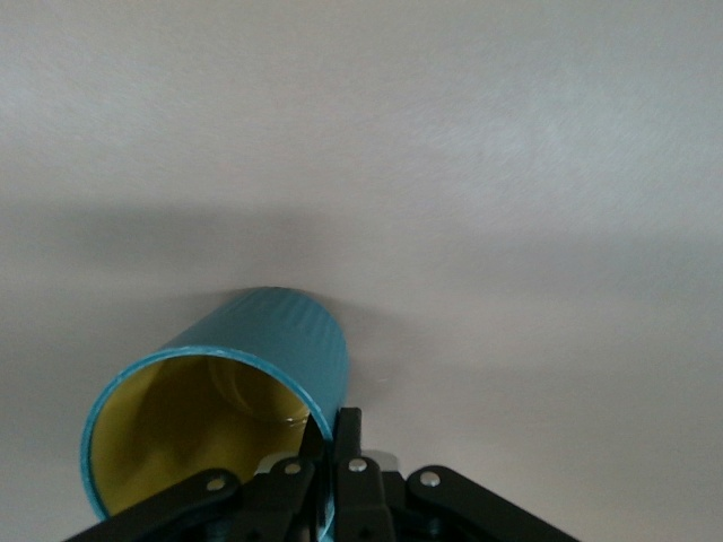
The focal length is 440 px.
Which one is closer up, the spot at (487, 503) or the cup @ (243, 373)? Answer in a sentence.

The spot at (487, 503) is in front.

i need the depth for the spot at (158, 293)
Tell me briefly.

219 mm or so.

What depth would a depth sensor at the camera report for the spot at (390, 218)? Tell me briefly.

Estimated at 215 mm.

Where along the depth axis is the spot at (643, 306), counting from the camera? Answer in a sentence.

It's roughly 227 mm from the lens.

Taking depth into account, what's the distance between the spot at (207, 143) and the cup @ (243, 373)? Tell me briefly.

About 112 mm, straight-line.

